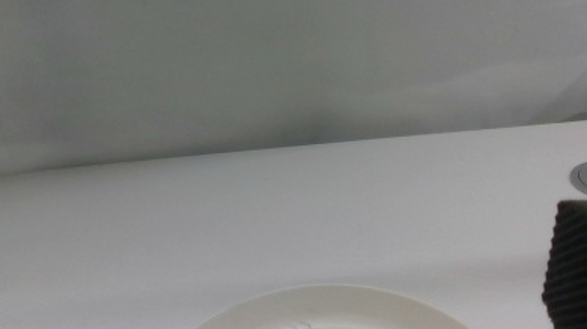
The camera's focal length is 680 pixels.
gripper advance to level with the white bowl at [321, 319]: 21.9 cm
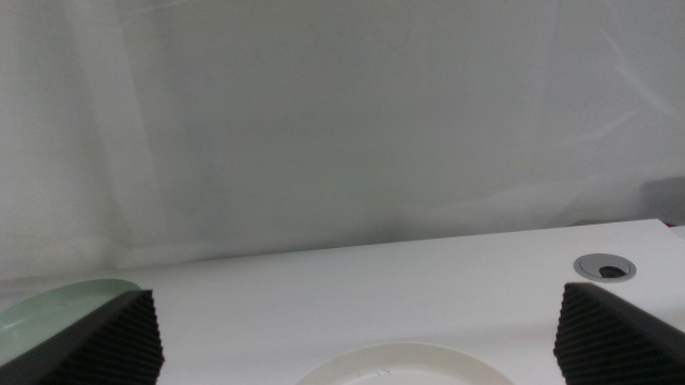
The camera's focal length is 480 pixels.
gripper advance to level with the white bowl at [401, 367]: 21.9 cm
